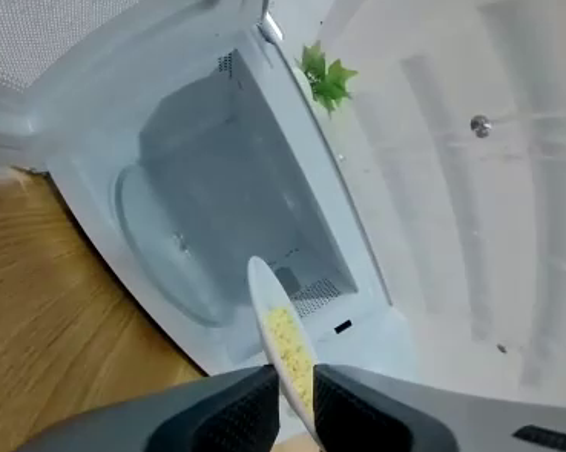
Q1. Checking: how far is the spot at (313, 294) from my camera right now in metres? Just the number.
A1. 0.29

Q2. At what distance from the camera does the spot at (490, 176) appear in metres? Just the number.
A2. 2.29

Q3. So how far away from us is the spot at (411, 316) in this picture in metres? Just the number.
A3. 5.14

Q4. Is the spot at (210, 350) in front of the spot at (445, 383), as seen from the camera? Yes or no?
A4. yes

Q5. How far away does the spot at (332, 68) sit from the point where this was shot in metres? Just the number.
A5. 0.26

